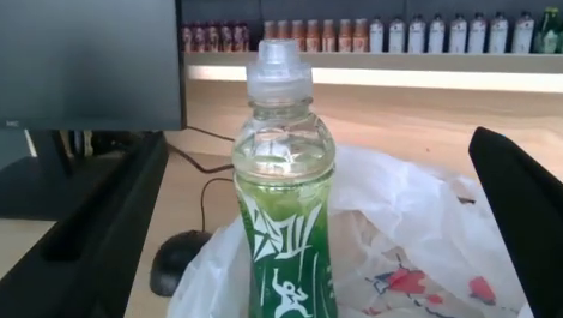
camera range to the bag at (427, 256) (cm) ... 38
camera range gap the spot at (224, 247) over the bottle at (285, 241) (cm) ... 6
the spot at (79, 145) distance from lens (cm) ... 67
